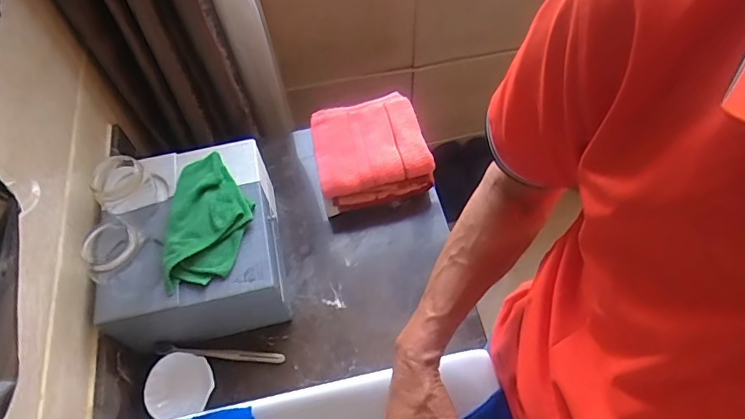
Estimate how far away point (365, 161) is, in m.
0.81
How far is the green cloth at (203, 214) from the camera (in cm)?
68.4
